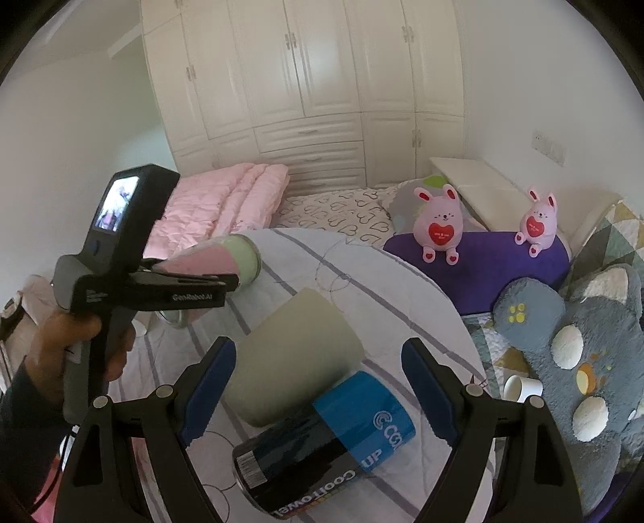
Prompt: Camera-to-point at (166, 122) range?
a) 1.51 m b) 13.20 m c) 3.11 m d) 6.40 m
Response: a) 1.51 m

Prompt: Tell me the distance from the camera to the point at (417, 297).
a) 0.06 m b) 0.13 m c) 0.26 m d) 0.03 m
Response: c) 0.26 m

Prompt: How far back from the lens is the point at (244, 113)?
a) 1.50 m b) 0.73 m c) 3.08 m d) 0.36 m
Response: a) 1.50 m

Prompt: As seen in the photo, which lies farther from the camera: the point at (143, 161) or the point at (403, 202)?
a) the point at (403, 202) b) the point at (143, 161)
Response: b) the point at (143, 161)

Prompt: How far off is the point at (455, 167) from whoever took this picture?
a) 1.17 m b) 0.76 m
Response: a) 1.17 m

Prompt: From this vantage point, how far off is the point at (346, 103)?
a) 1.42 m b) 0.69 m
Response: a) 1.42 m

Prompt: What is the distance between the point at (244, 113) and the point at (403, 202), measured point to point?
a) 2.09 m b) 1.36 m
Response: b) 1.36 m

